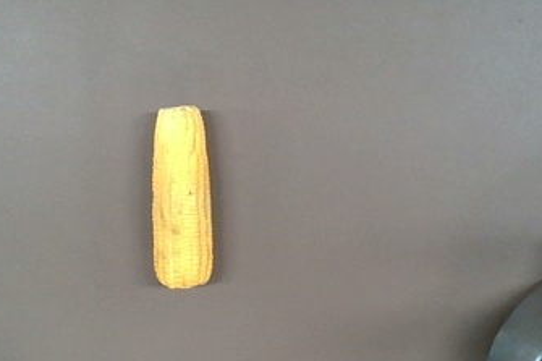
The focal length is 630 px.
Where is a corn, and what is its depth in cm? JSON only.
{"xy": [180, 217], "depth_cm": 52.2}
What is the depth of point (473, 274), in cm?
58.0
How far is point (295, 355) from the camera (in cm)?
59.2
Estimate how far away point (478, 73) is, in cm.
54.6
